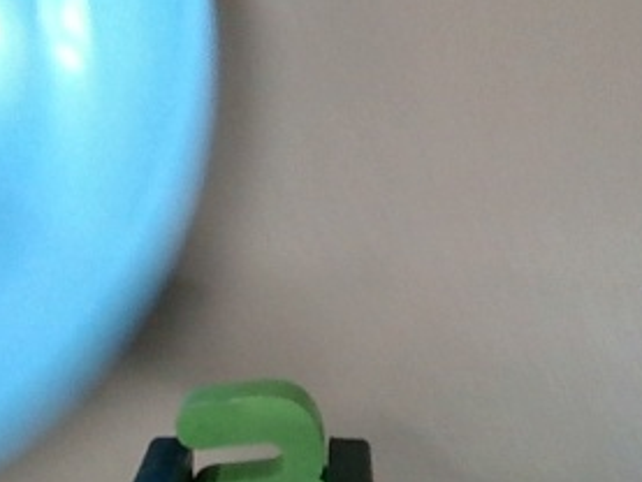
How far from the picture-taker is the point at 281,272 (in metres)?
0.206

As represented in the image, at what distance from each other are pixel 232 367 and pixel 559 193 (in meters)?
0.085

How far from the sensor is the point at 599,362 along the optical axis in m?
0.210

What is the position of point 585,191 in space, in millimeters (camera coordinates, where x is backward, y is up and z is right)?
(-206, 12, 61)

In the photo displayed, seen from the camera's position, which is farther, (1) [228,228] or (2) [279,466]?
(1) [228,228]

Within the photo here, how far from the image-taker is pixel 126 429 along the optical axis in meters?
0.208

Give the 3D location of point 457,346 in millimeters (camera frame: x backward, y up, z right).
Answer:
(-209, -24, 31)

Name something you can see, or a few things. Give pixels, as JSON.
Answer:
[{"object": "green letter", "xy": [249, 455]}]

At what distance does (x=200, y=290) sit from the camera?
0.206 meters

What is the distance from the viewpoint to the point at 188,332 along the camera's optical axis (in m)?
0.206

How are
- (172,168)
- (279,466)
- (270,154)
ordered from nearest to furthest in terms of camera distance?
(279,466)
(172,168)
(270,154)

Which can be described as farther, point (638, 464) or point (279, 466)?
point (638, 464)

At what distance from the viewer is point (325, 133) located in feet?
0.669

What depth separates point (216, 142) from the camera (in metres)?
0.203

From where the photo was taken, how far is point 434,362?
8.22 inches

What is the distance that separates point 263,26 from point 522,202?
2.82 inches

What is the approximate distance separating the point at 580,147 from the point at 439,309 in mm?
49
